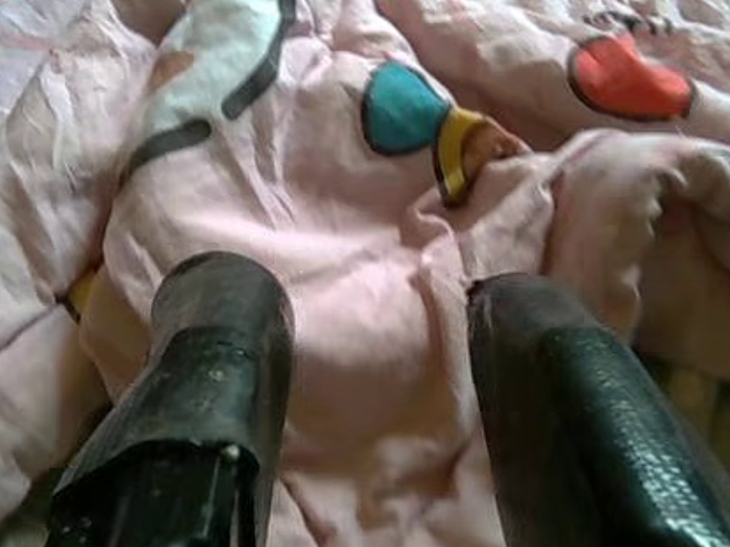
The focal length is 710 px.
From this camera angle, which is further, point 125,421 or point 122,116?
point 122,116

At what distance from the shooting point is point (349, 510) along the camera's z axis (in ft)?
0.98

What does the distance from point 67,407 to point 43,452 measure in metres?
0.02

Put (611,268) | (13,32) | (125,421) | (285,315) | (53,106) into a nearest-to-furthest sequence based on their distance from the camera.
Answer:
1. (125,421)
2. (285,315)
3. (611,268)
4. (53,106)
5. (13,32)

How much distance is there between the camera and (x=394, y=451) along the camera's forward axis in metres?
0.30

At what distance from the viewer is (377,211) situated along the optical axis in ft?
1.10

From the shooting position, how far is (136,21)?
1.176 ft

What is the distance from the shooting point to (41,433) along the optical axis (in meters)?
0.30

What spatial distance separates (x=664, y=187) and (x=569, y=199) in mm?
38

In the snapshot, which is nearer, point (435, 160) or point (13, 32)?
point (435, 160)

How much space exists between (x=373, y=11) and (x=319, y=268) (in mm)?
154

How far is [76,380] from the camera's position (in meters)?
0.31

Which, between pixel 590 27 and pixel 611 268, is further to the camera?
pixel 590 27

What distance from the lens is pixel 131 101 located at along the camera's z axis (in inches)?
13.05

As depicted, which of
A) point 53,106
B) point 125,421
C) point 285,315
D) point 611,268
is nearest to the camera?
point 125,421

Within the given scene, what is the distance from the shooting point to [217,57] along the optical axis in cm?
31.4

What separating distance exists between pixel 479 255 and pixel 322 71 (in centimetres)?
11.7

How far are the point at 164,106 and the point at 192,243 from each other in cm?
6.5

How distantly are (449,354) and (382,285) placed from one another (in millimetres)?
42

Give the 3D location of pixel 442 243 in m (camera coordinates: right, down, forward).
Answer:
(0.035, -0.014, 0.323)

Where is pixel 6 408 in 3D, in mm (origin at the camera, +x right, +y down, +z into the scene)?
(-151, 57, 292)

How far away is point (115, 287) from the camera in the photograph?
0.28 m

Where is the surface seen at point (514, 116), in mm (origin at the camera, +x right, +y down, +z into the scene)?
(75, -80, 356)
